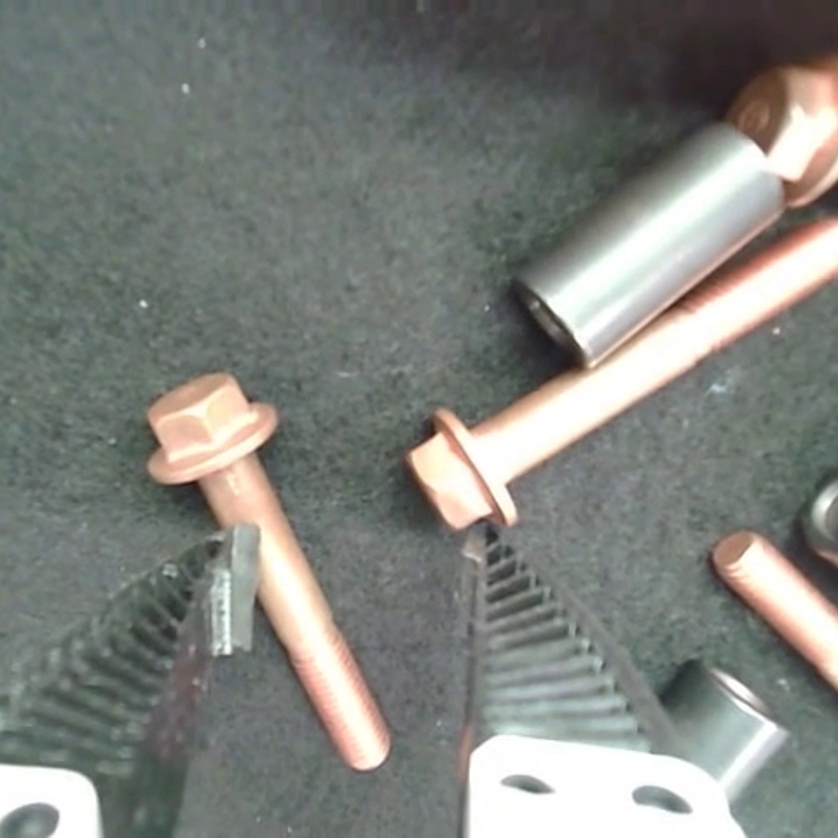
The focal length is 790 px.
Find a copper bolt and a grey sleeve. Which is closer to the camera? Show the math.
Copper bolt: pixel (271, 578), depth ~ 12.4 cm
Grey sleeve: pixel (650, 245), depth ~ 10.1 cm
Depths: 10.1 < 12.4
Answer: grey sleeve
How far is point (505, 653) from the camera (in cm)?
9.5
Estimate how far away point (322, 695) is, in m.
0.132
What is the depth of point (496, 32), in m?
0.107
